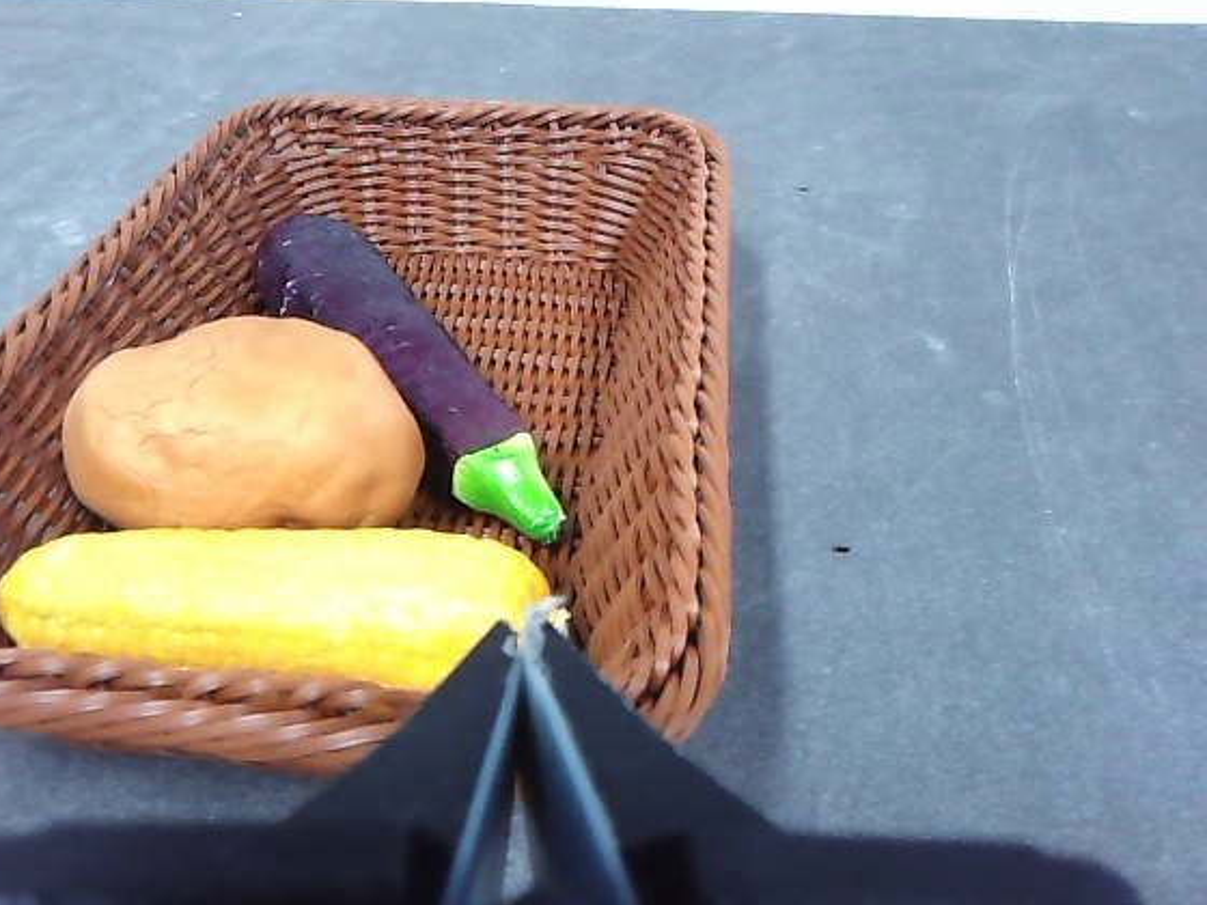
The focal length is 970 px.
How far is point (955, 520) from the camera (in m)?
0.30
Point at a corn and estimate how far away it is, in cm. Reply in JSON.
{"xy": [384, 606], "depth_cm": 21.0}
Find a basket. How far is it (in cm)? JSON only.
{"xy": [557, 231], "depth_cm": 38.8}
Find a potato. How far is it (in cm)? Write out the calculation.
Pixel: (246, 423)
Opposite edges: (65, 422), (414, 422)
Size in the image = 414 - 65 = 349 px
True size ≈ 8.6 cm
Distance = focal length × true size / size in the image = 970 × 8.6 / 349 = 23.9 cm
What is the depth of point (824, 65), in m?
0.59
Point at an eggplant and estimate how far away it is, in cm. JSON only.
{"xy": [317, 272], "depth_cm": 31.1}
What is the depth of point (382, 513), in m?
0.25
